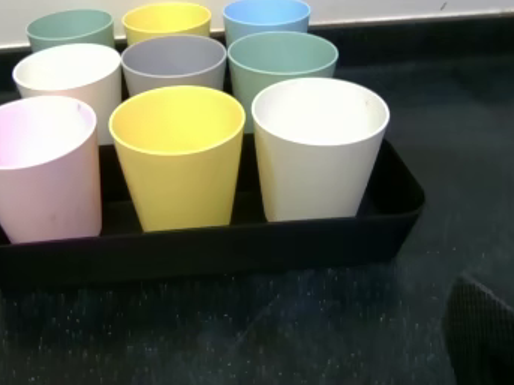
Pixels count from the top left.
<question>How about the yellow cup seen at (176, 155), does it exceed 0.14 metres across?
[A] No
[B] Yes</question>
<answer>A</answer>
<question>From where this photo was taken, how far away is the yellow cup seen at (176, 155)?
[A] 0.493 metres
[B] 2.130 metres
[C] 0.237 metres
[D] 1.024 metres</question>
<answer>C</answer>
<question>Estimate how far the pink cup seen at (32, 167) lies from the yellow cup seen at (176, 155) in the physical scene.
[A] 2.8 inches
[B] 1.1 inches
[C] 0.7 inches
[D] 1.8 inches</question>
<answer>A</answer>
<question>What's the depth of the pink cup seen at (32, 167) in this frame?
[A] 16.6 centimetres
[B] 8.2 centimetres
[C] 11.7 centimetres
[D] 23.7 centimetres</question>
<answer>D</answer>
